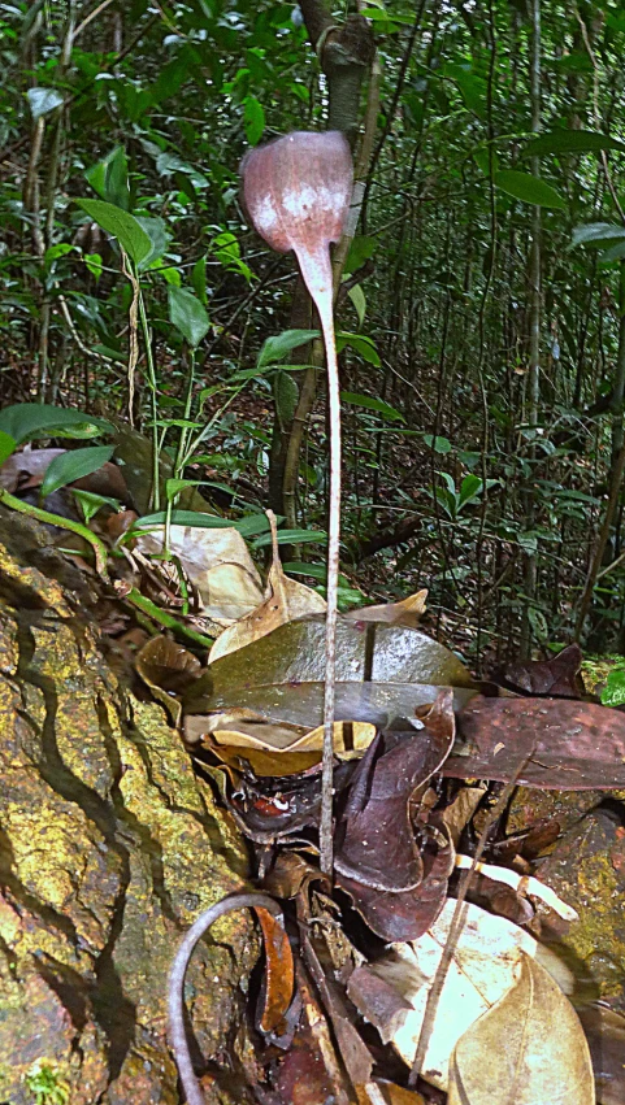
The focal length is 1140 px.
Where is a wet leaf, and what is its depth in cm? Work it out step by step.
Position in the image: (309, 661)
Endpoints: (195, 684), (452, 653)
Apparent size = sqrt((452 - 195)^2 + (684 - 653)^2) = 259 px
Real size: about 9.2 cm
Distance from the camera = focal length * real size / apparent size = 1140 * 9.2 / 259 = 40.5 cm
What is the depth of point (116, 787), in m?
0.341
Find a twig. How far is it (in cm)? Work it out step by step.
Position in the image: (458, 926)
Endpoints: (408, 1084), (533, 744)
Apparent size = sqrt((533 - 408)^2 + (1084 - 744)^2) = 362 px
Real size: about 10.4 cm
Distance from the camera = focal length * real size / apparent size = 1140 * 10.4 / 362 = 32.8 cm
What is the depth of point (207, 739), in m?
0.373
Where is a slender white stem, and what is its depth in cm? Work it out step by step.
Position in the image: (324, 305)
Endpoints: (324, 248), (329, 871)
Apparent size = sqrt((329 - 324)^2 + (871 - 248)^2) = 623 px
Real size: about 18.4 cm
Distance from the camera = focal length * real size / apparent size = 1140 * 18.4 / 623 = 33.7 cm
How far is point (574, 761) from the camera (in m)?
0.370
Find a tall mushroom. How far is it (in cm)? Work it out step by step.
Position in the image: (309, 225)
Endpoints: (299, 131), (330, 869)
Apparent size = sqrt((330 - 299)^2 + (869 - 131)^2) = 739 px
Real size: about 21.2 cm
Distance from the camera = focal length * real size / apparent size = 1140 * 21.2 / 739 = 32.7 cm
